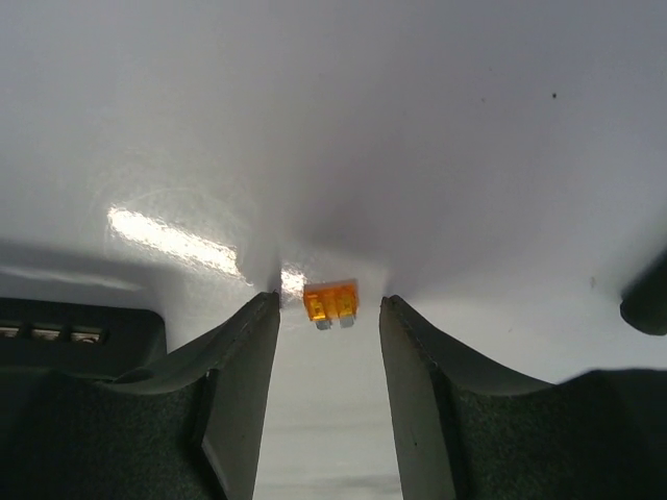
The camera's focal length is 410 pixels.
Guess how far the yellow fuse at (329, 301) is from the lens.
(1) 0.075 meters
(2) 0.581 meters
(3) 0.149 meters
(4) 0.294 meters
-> 3
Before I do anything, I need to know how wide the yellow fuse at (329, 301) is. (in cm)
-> 1.9 centimeters
